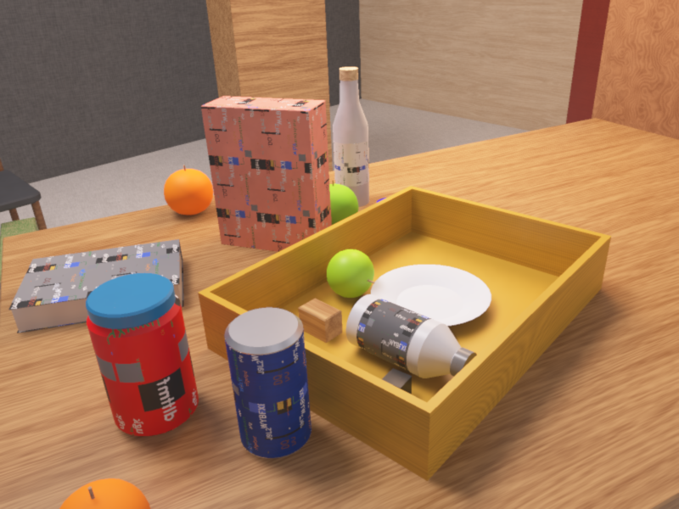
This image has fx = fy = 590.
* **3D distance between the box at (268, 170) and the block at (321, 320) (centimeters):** 26.9
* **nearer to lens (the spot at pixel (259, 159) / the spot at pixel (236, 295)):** spot at pixel (236, 295)
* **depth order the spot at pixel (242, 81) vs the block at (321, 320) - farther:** spot at pixel (242, 81)
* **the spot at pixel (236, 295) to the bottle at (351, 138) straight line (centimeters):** 40.6
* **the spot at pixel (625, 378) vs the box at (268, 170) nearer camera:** spot at pixel (625, 378)
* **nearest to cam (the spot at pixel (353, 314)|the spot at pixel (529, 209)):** spot at pixel (353, 314)
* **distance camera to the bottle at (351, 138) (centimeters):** 97.0
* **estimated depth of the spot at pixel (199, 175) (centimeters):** 99.9
